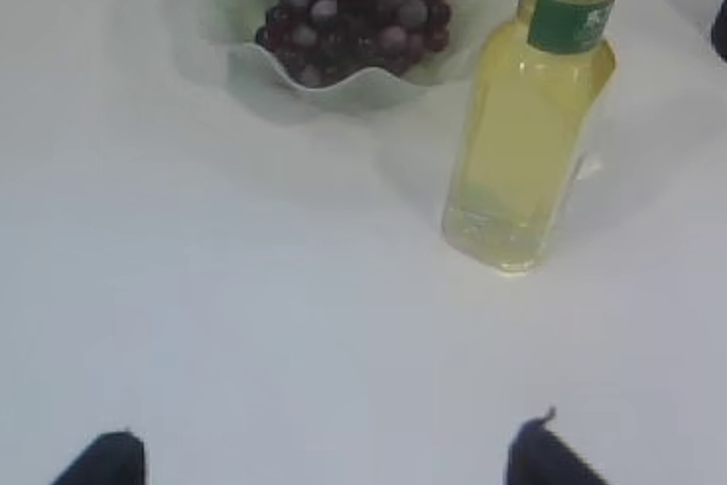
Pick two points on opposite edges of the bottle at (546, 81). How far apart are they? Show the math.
True size ≈ 5.5 cm
Edges: (481, 57), (594, 99)
Size in the image = sqrt((594 - 481)^2 + (99 - 57)^2) = 121 px
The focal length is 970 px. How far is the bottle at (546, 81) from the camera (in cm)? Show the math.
Depth = focal length * true size / size in the image = 970 * 5.5 / 121 = 44.1 cm
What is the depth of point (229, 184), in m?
0.58
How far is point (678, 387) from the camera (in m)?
0.49
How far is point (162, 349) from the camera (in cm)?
50.2
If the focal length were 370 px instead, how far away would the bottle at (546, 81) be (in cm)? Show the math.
Depth = focal length * true size / size in the image = 370 * 5.5 / 121 = 16.8 cm
